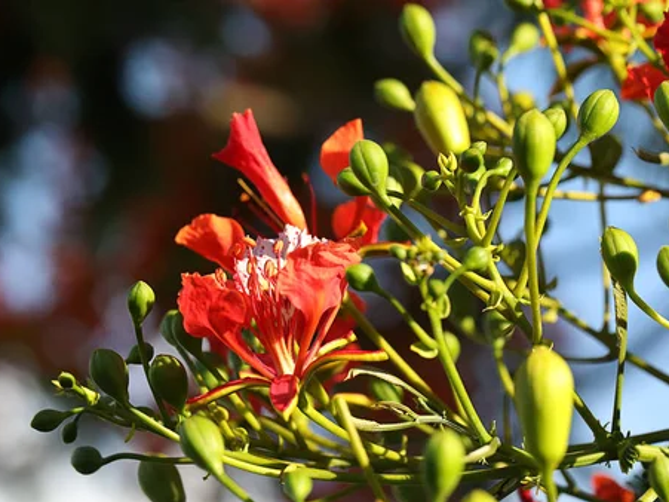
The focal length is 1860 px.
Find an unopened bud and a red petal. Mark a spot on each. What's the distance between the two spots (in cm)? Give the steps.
Unopened bud: pixel (441, 119), depth ≈ 50.3 cm
Red petal: pixel (260, 168), depth ≈ 53.1 cm
Offset across the image ≈ 5.1 cm
Depth offset = 53.1 − 50.3 = 2.8 cm
Distance = √(offset across the image² + depth offset²) = √(5.1² + 2.8²) = 5.8 cm
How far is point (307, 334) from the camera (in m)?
0.481
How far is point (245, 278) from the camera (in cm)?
49.6
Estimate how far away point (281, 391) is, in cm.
46.2
